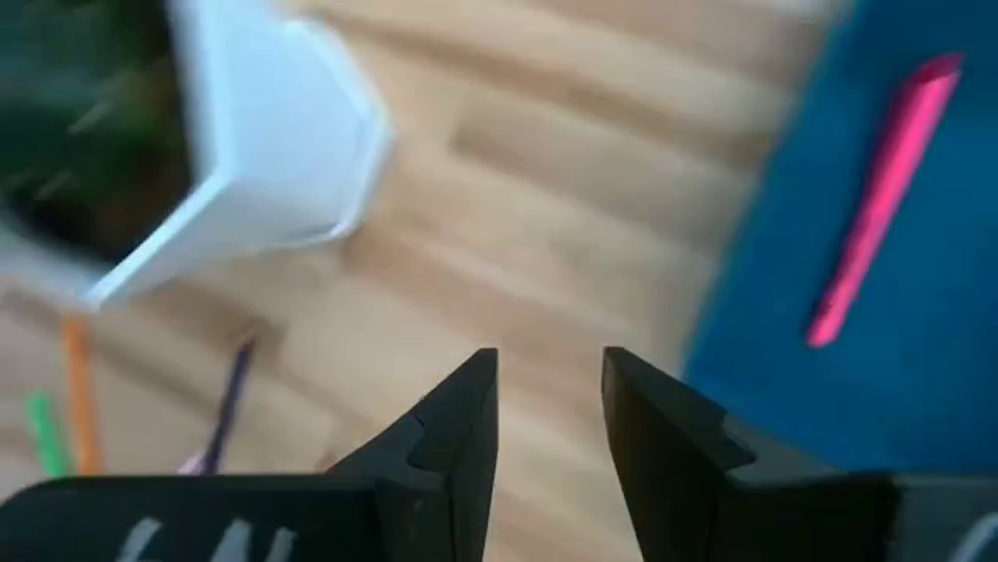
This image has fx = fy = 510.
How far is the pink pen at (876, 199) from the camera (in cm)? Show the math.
Actual size ≈ 14.4 cm
Edge pixels: (810, 345), (942, 57)
Size in pixels = √((942 − 810)² + (345 − 57)²) = 317 px
Distance = focal length × actual size ÷ size in pixels = 510 × 14.4 ÷ 317 = 23.2 cm
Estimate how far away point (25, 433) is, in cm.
37.8
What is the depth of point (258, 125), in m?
0.18
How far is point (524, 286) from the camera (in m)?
0.28
